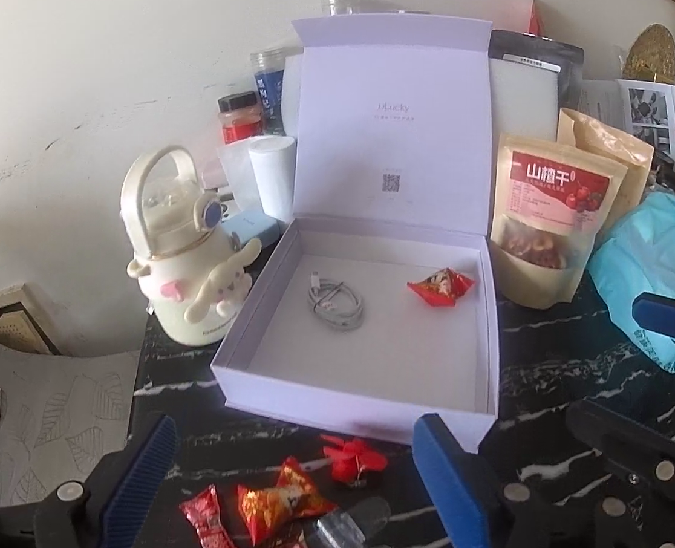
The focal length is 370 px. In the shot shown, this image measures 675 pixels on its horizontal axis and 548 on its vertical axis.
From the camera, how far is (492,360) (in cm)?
27.9

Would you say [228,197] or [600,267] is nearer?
[600,267]

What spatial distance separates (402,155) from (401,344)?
8.04 inches

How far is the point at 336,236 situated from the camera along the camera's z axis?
0.436 metres

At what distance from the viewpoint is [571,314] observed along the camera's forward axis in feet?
1.212

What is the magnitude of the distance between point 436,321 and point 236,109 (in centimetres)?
40.6

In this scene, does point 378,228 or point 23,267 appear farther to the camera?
point 23,267

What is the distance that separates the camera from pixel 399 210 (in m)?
0.405

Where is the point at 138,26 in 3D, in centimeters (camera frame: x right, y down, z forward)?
(-29.1, -40.0, 42.4)

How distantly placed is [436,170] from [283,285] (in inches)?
8.37

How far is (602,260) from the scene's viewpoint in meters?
0.371

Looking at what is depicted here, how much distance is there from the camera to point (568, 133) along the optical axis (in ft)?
1.072

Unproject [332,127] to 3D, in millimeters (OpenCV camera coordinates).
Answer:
(-3, -170, 409)

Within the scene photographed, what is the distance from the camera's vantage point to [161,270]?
28.8cm

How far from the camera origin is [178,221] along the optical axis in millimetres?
280

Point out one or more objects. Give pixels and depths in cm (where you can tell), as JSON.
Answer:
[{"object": "coiled white cable", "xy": [335, 303]}, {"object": "snack pouch", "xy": [550, 213], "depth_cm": 32.3}, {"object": "cartoon dog", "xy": [221, 288], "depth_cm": 30.6}, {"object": "open lilac box", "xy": [486, 346], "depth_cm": 30.6}, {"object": "teal bag", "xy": [665, 261]}]

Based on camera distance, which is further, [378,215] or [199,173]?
[199,173]

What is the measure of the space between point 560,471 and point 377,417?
0.173 m
